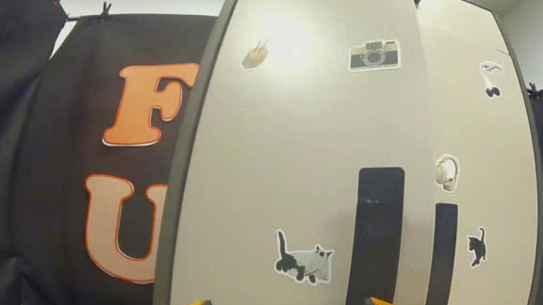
[INFO] depth at the point at column 279, row 49: 33.1 cm
[INFO] measured distance the point at column 271, row 155 to the point at column 471, row 90: 31.8 cm
[INFO] nearer the camera, the point at column 267, row 290 or the point at column 509, row 46: the point at column 267, row 290
[INFO] straight-line distance the point at column 267, row 290 to the point at column 316, row 248: 6.2 cm
[INFO] estimated depth of the point at column 316, row 248: 23.6 cm
[INFO] d(the point at column 509, row 46, the point at column 279, row 49): 46.0 cm
[INFO] camera range to the point at column 271, row 155: 28.4 cm
[INFO] far object the point at column 527, row 57 vs the point at column 471, row 90: the point at column 527, row 57
